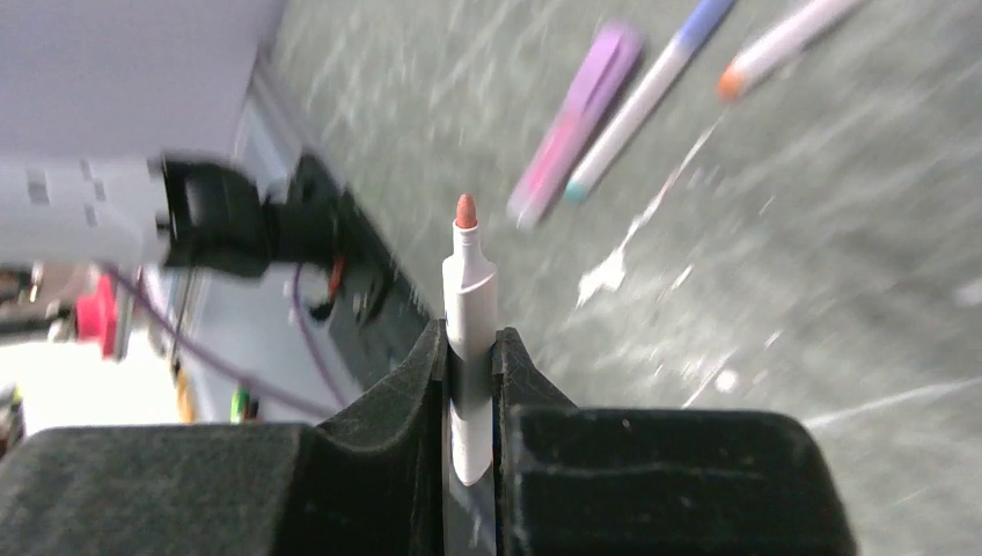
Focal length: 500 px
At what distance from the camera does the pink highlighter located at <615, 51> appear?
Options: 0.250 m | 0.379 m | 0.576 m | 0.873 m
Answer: 0.250 m
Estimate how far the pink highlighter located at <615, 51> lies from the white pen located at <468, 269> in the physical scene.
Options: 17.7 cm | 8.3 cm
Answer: 17.7 cm
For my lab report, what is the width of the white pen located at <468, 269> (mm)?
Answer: 13 mm
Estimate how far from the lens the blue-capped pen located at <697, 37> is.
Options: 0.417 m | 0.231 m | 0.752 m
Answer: 0.231 m
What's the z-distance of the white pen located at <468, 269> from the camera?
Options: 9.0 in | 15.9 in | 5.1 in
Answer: 5.1 in
